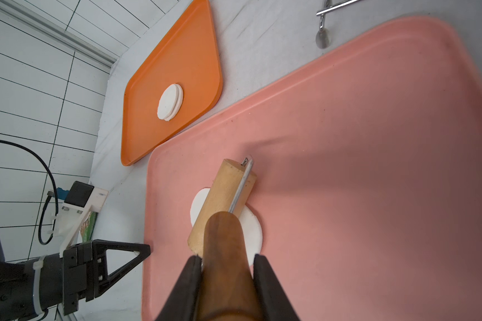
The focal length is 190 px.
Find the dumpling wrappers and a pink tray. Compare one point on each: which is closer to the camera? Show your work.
Dumpling wrappers: pixel (169, 101), depth ≈ 31.5 cm
Pink tray: pixel (373, 165), depth ≈ 13.9 cm
Depths: 13.9 < 31.5
Closer to the camera: pink tray
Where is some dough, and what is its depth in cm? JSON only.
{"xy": [253, 232], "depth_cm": 18.8}
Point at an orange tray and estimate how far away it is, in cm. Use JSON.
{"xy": [188, 50], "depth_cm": 32.3}
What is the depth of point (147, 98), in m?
0.397
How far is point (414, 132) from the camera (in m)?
0.128
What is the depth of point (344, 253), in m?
0.141
